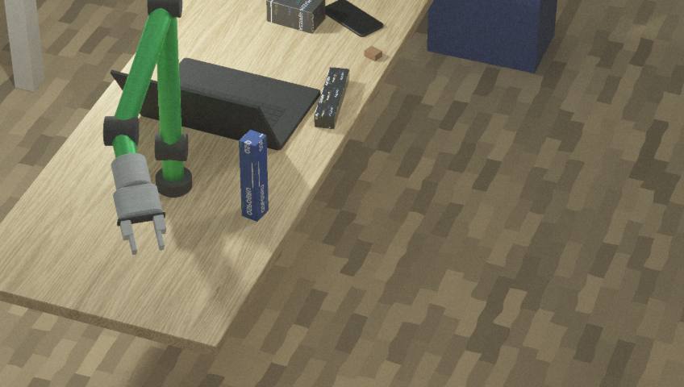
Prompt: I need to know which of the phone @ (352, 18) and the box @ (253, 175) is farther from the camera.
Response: phone

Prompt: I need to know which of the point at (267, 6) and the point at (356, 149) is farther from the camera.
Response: point at (356, 149)

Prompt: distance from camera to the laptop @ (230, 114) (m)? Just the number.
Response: 4.35

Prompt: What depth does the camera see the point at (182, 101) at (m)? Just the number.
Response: 4.38

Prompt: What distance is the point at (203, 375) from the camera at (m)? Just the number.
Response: 4.91

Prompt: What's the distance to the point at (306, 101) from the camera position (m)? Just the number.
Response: 4.59

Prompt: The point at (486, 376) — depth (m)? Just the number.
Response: 4.91

